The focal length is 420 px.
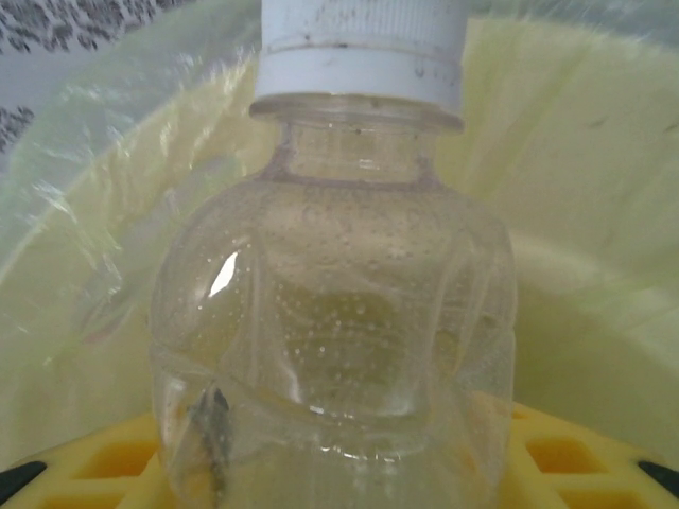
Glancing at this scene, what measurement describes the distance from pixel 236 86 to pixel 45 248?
8.7 cm

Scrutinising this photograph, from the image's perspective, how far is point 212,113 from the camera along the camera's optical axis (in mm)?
159

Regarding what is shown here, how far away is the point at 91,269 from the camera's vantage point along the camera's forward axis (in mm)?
144

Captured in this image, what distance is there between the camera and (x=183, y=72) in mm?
143

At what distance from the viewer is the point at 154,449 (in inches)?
2.71

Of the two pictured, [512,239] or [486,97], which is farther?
[512,239]

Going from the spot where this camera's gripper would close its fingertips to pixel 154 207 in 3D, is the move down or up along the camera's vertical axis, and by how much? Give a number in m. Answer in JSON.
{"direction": "up", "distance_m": 0.055}

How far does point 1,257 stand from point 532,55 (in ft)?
0.641

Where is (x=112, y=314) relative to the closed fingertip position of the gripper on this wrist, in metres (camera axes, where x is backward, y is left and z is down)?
(-0.062, 0.086, -0.014)

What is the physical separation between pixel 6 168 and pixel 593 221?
235mm

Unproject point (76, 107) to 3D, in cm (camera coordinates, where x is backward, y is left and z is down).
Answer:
(-13.1, 8.3, -4.8)

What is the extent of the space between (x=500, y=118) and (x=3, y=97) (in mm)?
453

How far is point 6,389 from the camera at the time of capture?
0.121 metres

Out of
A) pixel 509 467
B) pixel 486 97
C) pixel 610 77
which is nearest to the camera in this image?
pixel 509 467

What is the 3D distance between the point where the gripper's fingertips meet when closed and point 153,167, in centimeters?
11.3

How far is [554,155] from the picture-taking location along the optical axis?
0.191 m

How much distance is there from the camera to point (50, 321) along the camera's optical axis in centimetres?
13.5

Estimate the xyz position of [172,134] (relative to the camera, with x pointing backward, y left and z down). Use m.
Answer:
(-0.151, 0.061, -0.045)

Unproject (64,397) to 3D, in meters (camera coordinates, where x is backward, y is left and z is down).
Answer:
(-0.143, 0.095, 0.048)

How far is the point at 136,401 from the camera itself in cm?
17.4

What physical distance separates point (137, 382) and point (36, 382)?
0.046 m

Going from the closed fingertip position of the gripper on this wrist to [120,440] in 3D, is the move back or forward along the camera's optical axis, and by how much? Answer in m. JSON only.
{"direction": "back", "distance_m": 0.023}

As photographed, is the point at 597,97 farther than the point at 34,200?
Yes

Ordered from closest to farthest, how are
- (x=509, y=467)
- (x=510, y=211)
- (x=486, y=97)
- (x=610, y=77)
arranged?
(x=509, y=467), (x=610, y=77), (x=486, y=97), (x=510, y=211)

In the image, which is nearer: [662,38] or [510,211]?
[662,38]

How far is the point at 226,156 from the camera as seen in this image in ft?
0.576
